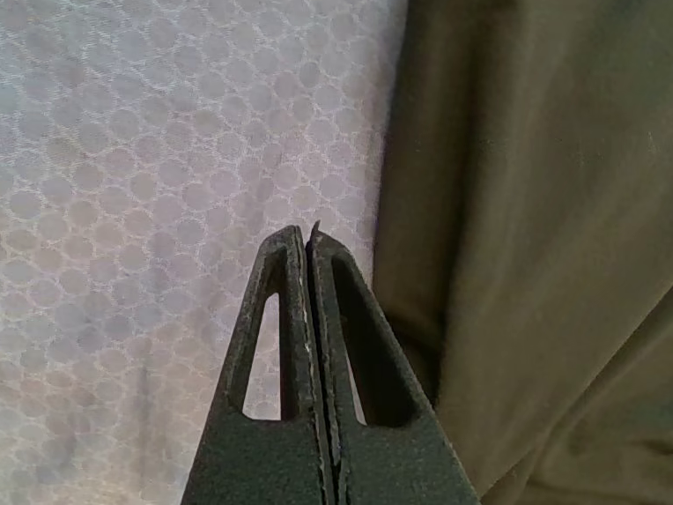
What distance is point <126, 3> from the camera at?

0.123 m

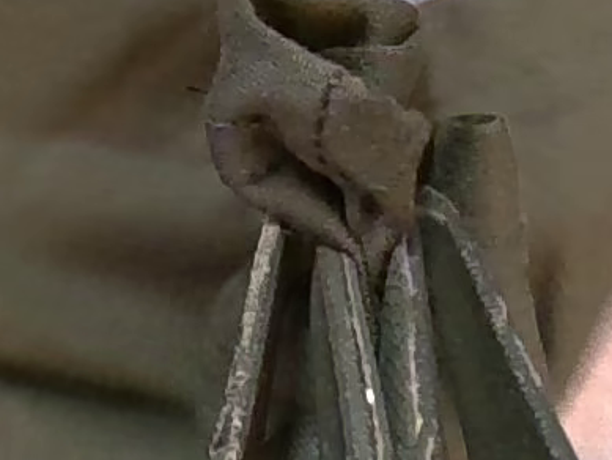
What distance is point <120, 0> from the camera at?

0.170 m

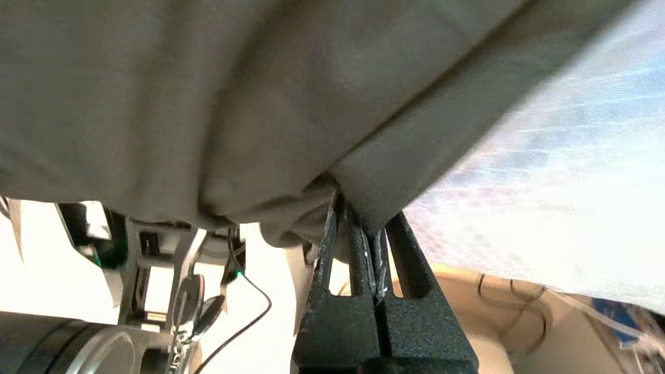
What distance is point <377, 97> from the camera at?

0.104 m

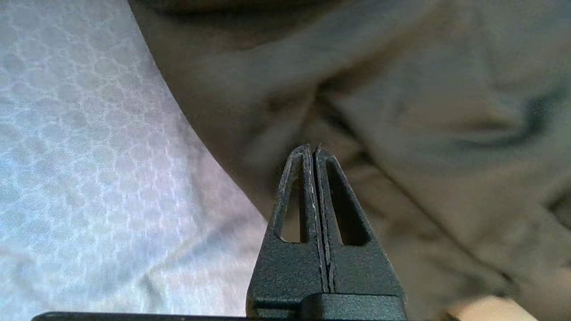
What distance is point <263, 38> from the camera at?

0.115 m

